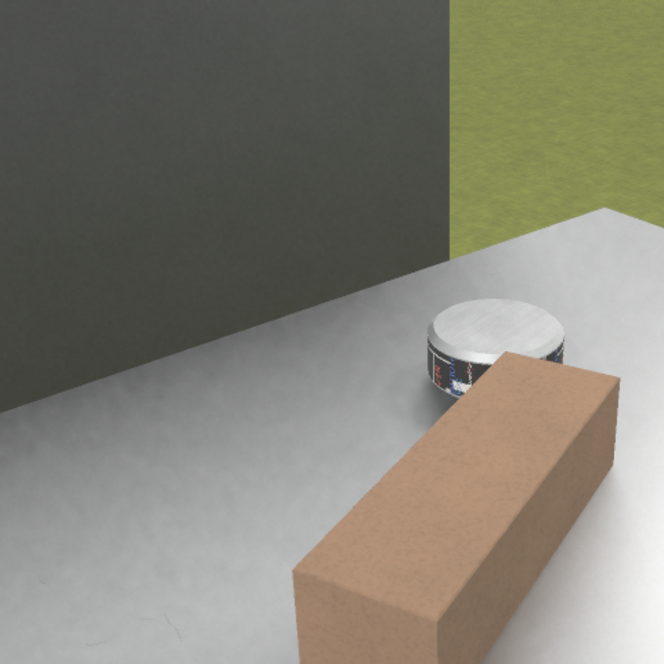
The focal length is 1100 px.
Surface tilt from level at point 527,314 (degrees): 0
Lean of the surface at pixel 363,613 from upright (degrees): 0
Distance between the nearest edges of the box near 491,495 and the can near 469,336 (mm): 31
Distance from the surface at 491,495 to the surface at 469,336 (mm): 197
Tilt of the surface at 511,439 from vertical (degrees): 90
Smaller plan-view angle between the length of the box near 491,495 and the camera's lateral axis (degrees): 58
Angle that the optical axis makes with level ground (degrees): 27
